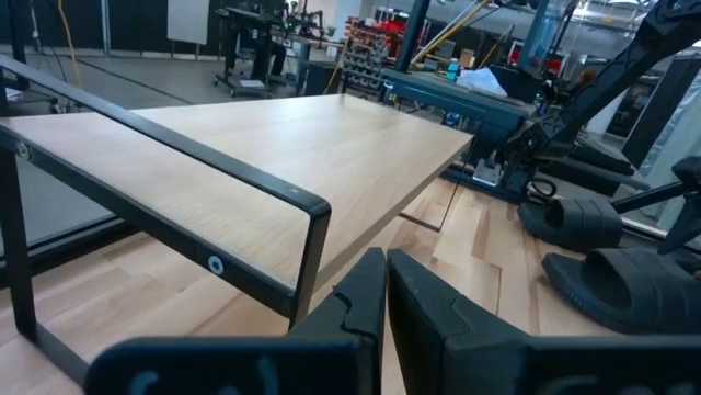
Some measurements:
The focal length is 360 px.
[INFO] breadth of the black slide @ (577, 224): 0.08 meters
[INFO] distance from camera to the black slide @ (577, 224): 0.52 meters
